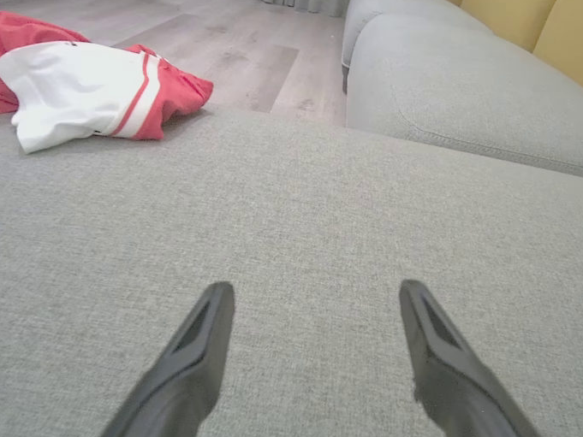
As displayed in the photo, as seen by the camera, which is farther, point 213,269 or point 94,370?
point 213,269

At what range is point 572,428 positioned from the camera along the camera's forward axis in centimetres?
17.3

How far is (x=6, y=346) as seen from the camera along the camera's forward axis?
6.98 inches

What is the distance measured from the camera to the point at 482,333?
210 millimetres

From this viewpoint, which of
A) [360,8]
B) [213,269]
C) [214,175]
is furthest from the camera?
[360,8]

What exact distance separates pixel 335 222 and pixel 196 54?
1861 mm

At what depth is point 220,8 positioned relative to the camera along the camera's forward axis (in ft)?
9.656

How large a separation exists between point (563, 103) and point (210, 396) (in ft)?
2.861

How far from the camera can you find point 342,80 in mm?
1990

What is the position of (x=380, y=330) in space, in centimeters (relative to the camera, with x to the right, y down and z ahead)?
(4.5, 5.7, 20.5)

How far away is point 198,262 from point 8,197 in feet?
0.422

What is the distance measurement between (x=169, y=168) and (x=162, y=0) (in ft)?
9.669

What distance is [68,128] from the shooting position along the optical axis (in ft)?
1.033

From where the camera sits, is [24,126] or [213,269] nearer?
[213,269]

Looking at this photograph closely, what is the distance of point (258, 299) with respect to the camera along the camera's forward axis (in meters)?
0.212

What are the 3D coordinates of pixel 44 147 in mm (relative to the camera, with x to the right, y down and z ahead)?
(-175, -50, 310)

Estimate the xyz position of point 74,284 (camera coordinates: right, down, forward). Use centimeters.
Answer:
(-10.6, 3.3, 20.8)

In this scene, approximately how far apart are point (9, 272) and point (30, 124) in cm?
14.7

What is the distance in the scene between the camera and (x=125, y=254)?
228 mm

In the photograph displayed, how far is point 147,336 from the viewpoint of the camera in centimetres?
18.8

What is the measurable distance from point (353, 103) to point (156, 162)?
2.595 ft

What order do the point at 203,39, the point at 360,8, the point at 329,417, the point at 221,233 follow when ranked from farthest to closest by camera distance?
the point at 203,39, the point at 360,8, the point at 221,233, the point at 329,417

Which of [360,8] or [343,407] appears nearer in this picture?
[343,407]
